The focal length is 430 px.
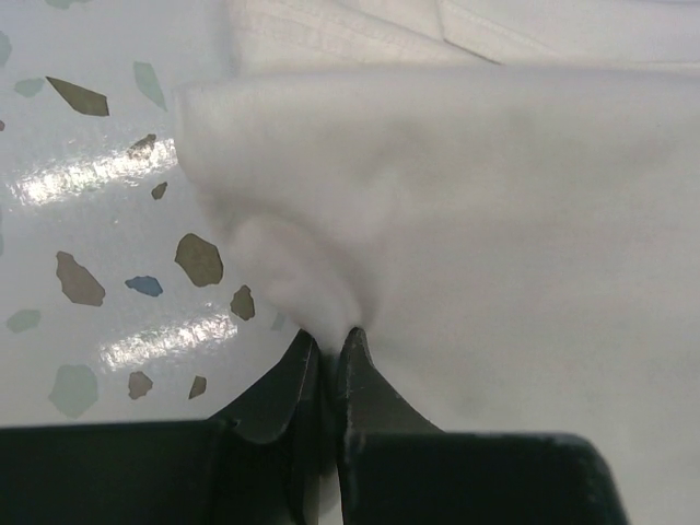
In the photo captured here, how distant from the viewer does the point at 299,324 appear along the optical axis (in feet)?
0.48

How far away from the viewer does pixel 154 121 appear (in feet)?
0.43

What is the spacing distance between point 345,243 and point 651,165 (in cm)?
10.6

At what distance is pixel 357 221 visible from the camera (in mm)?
135

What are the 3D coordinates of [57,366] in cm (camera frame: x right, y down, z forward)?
(-10.5, 3.5, 14.7)

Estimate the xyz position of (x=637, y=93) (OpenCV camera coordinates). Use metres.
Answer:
(0.091, -0.056, 0.137)

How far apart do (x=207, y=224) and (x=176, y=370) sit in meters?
0.06

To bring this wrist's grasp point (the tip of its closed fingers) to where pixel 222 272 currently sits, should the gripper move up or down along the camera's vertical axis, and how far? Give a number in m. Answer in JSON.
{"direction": "up", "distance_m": 0.022}

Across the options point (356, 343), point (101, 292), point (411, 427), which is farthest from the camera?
point (101, 292)

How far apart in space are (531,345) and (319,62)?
0.12m

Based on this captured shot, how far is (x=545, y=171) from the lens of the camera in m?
0.14

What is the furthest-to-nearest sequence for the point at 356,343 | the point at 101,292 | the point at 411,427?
1. the point at 101,292
2. the point at 356,343
3. the point at 411,427

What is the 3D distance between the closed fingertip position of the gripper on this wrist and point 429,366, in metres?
0.04

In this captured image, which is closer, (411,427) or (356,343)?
(411,427)

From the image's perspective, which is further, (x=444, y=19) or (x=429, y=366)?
(x=429, y=366)

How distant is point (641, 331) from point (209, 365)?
0.16 m

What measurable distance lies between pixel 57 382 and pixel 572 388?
188 mm

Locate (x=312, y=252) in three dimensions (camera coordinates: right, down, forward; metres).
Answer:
(-0.014, -0.004, 0.136)

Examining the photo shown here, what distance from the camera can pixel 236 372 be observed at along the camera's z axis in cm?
15.6

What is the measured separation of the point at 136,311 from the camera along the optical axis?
146 mm

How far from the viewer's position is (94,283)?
0.14 meters

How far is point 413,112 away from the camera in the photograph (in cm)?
12.9

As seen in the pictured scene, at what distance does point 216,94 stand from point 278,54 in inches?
0.90

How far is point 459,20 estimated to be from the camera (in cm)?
13.3

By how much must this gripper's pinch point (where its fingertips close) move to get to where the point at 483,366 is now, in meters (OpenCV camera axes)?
(0.054, 0.012, 0.007)

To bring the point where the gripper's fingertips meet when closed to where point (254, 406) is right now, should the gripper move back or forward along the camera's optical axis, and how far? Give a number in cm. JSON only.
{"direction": "back", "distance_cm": 6.8}
